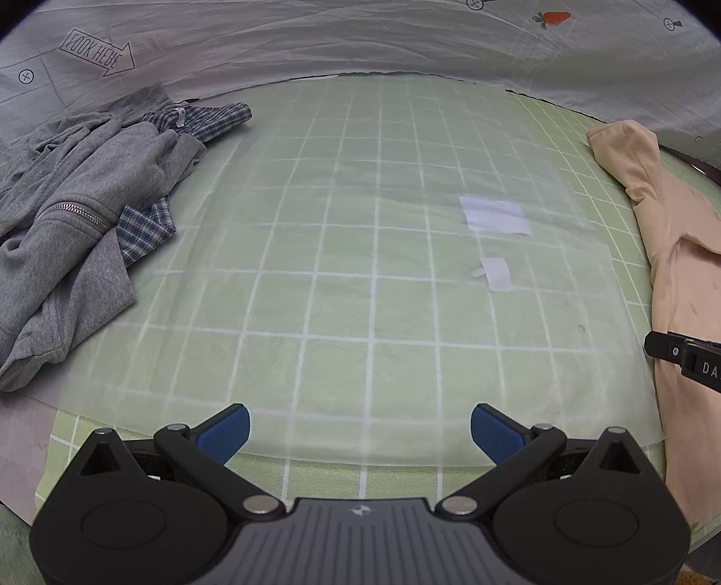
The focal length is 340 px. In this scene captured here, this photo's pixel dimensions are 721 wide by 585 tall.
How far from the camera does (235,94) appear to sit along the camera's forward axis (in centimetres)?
39.9

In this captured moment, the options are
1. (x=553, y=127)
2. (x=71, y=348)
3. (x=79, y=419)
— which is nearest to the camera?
(x=79, y=419)

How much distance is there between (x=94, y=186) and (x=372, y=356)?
247mm

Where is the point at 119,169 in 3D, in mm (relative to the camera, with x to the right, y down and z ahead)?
(-202, -133, 205)

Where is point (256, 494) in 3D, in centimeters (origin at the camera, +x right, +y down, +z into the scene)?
(-2.2, 3.5, 6.3)

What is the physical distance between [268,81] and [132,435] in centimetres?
52.1

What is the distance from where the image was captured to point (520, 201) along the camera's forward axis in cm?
26.4

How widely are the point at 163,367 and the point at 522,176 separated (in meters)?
0.353

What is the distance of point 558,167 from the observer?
306mm

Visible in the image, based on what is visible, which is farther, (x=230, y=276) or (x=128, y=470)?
(x=230, y=276)

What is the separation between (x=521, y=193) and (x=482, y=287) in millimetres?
134

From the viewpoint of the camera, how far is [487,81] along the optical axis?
438mm

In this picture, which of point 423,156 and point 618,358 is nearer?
point 618,358

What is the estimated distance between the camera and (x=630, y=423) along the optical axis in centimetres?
16.2

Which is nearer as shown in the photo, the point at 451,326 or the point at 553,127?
the point at 451,326

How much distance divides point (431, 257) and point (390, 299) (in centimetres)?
4.8

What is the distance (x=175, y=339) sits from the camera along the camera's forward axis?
19.2 centimetres

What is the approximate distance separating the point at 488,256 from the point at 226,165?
0.258m

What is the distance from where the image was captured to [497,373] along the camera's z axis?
183 mm

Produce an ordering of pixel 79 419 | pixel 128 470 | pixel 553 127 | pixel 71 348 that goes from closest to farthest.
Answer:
pixel 128 470 → pixel 79 419 → pixel 71 348 → pixel 553 127

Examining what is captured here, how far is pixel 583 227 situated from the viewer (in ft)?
0.823

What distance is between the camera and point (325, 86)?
1.310 ft

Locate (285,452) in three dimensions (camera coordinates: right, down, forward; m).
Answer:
(-0.038, 0.063, 0.160)
